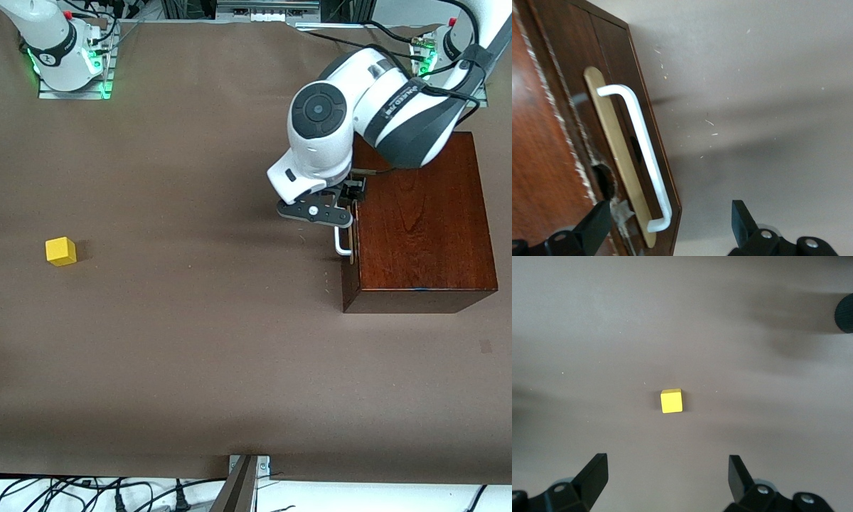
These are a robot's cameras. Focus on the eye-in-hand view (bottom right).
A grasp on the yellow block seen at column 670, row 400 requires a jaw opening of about 5.4 centimetres.
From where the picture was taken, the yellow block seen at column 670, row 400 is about 50.6 centimetres away.
